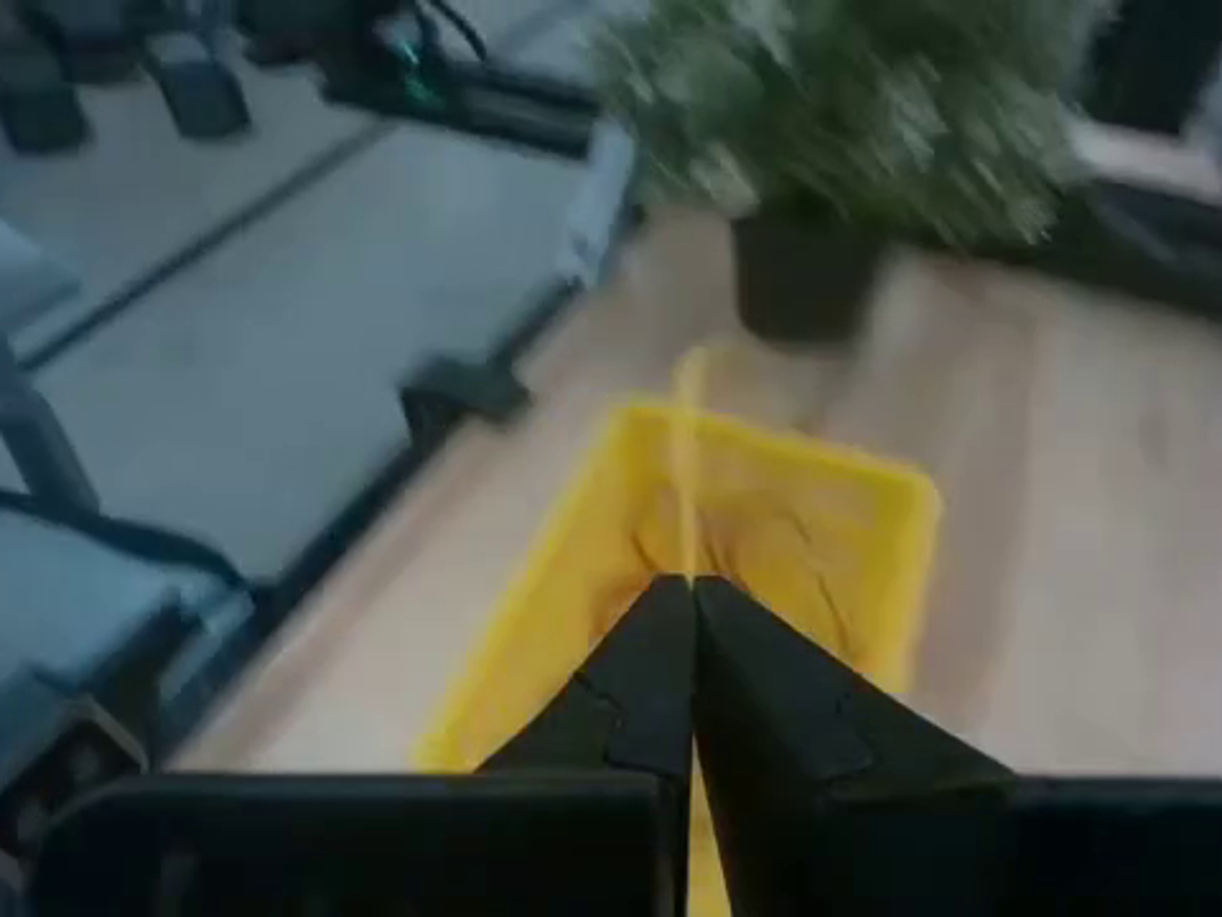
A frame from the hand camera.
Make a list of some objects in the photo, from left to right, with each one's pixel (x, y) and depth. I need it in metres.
potted green plant: [826, 131]; 0.274 m
yellow plastic bin: [838, 541]; 0.286 m

